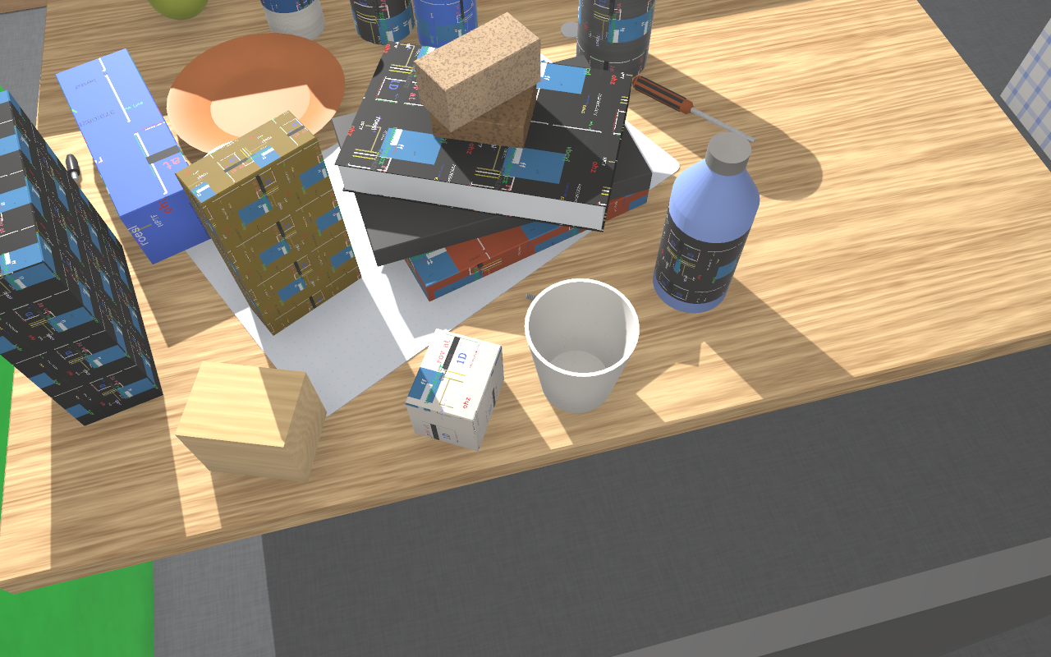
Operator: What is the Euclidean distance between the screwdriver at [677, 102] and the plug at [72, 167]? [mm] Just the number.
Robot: 594
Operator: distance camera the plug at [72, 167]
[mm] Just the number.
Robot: 770
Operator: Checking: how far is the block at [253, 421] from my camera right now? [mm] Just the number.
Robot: 564
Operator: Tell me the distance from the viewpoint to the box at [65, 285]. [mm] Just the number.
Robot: 517
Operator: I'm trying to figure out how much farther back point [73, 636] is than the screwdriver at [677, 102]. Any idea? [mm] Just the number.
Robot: 181
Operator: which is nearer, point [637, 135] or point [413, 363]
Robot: point [413, 363]
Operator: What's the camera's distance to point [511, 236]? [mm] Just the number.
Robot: 703
